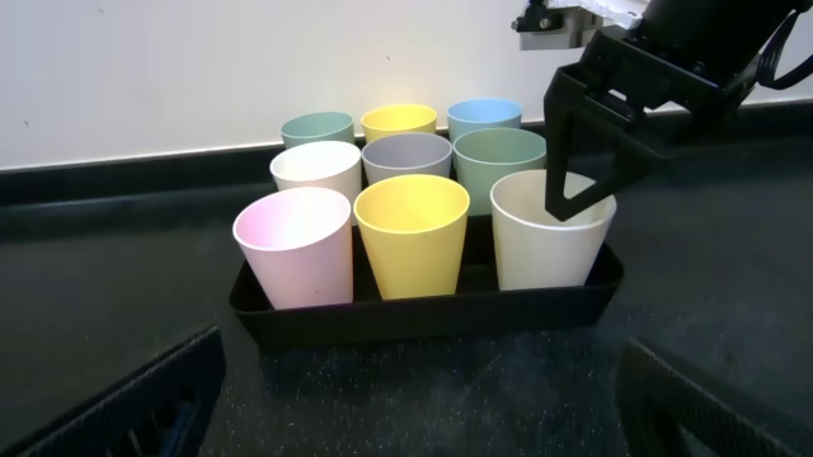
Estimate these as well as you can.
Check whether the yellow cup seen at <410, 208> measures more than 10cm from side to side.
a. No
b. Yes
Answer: a
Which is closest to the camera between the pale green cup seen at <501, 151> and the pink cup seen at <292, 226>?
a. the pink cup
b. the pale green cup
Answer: a
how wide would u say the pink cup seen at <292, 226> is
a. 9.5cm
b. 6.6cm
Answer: b
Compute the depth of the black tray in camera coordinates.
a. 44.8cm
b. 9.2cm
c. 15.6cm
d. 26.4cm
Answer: d
